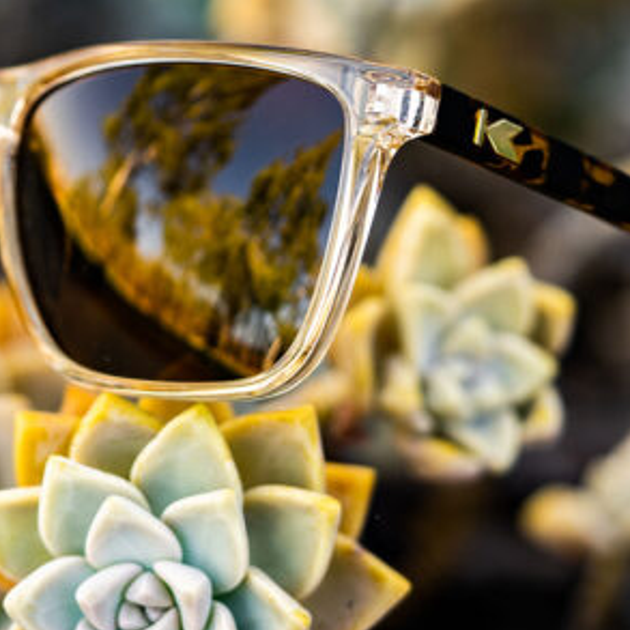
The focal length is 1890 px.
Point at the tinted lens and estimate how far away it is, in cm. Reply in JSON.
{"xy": [177, 213], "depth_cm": 30.3}
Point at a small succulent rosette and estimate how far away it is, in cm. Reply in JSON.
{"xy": [448, 347], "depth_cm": 30.8}
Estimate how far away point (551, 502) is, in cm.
34.9
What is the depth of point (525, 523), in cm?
35.1
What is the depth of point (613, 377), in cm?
35.7
